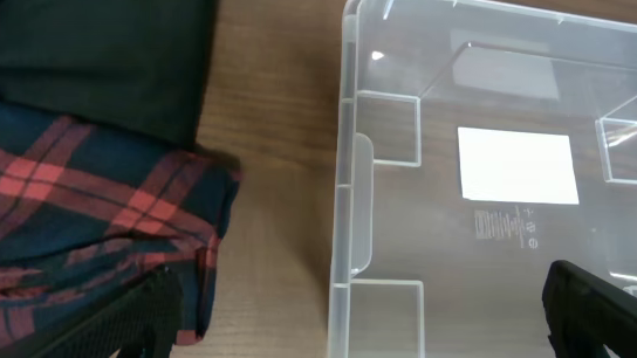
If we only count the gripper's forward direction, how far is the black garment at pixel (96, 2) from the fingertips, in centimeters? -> About 24.6 centimeters.
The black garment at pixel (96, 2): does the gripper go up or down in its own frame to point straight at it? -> Up.
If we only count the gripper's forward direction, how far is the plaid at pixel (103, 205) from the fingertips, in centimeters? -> About 14.0 centimeters.
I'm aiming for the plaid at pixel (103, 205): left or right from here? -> Left.
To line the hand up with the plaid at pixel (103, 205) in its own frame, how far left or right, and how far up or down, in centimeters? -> Left: 17.0 centimeters and down: 7.5 centimeters.
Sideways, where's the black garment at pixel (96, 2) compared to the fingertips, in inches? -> Left: 8.1 inches.
